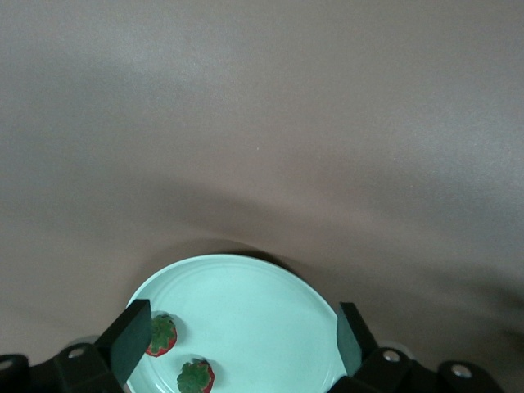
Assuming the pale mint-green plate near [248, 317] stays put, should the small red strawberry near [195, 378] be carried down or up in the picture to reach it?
up
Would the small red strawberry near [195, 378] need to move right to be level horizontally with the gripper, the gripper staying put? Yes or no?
yes
